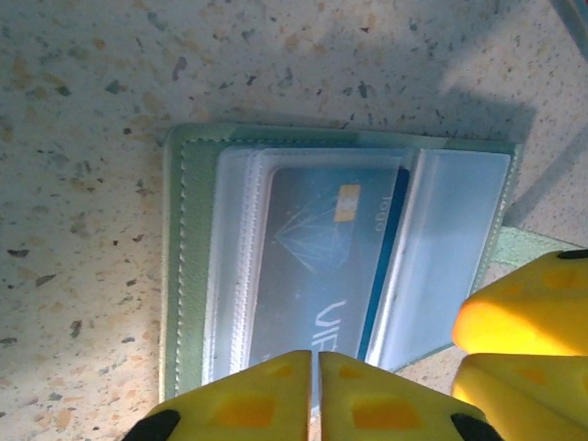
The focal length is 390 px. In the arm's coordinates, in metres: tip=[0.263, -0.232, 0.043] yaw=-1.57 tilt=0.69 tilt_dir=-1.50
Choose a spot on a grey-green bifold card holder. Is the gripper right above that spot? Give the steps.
Grey-green bifold card holder: at (346, 242)
Going straight down, the gripper lands at: (263, 325)
Gap right in the picture ≈ 0.030 m
Gap up in the picture ≈ 0.017 m
Picture right, in the arm's axes = (cos(yaw), sin(yaw)) = (cos(-1.57), sin(-1.57)) = (0.001, -1.000)
Picture up, in the arm's axes = (-sin(yaw), cos(yaw)) = (1.000, 0.001)
Move = gap right · picture right + gap up · picture up = 0.030 · (0.001, -1.000) + 0.017 · (1.000, 0.001) = (0.017, -0.030) m
Goal = tip + move = (0.263, -0.232) + (0.017, -0.030) = (0.280, -0.262) m
Distance to move = √(0.017² + (-0.030)²) = 0.034 m
Lined up (within 0.02 m)? 0.034 ≥ 0.02, so no
